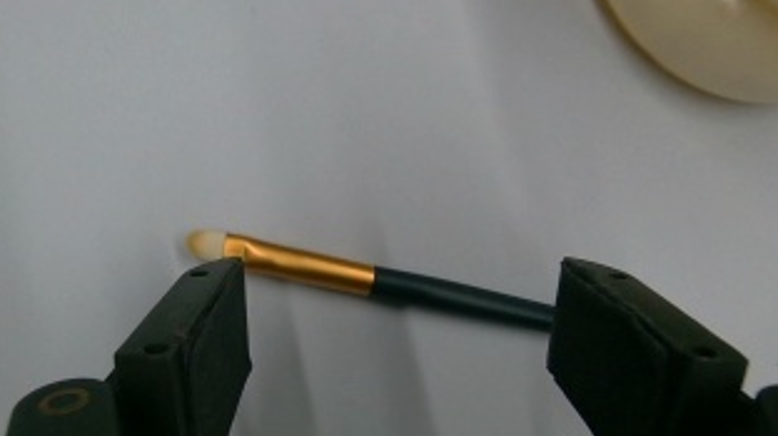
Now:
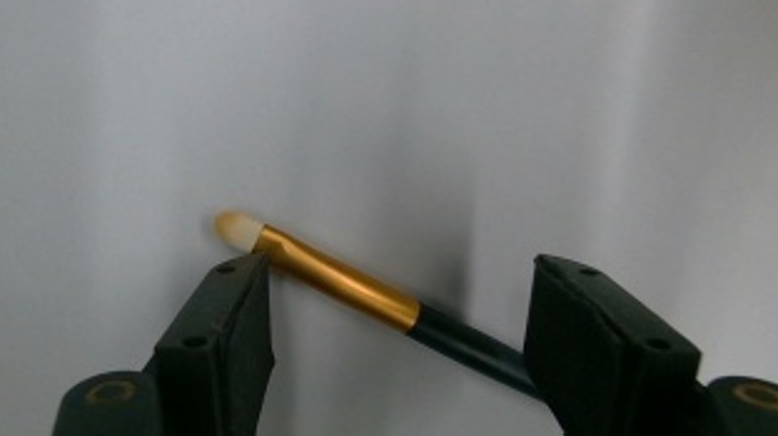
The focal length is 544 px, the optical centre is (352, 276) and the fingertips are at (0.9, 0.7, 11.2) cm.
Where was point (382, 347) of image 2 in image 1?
[372, 327]
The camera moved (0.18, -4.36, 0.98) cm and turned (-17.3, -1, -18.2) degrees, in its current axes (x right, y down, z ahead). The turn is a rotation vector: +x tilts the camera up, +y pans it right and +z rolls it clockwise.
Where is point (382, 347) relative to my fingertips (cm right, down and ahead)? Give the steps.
In image 1: (372, 327)
Lens distortion: small
With the camera's turn undone = (372, 327) rotated by (17.3, 1, 18.2) degrees = (391, 169)
Parallax in y = 169 − 347 = -178 px
Pixels from centre = 169 − 276 = -107 px
Depth = (focal length × move down − pixels from centre × move ahead) ÷ parallax = (544 × (-4.36) − (-107) × 0.98) ÷ (-178) = (-2371.84 − (-104.86)) ÷ (-178) = -2266.98 ÷ (-178) = 12.7 cm
Right of the camera = (x − centre x) × depth ÷ focal length = (382 − 352) × 12.7 ÷ 544 = 0.7 cm
Down from the camera = (y − centre y) × depth ÷ focal length = (347 − 276) × 12.7 ÷ 544 = 1.7 cm
Offset = (right, down, depth) − fingertips = (0.7, 1.7, 12.7) − (0.9, 0.7, 11.2) = (-0.2, 1.0, 1.5) cm
Would closing now pinch that exact spot? maybe
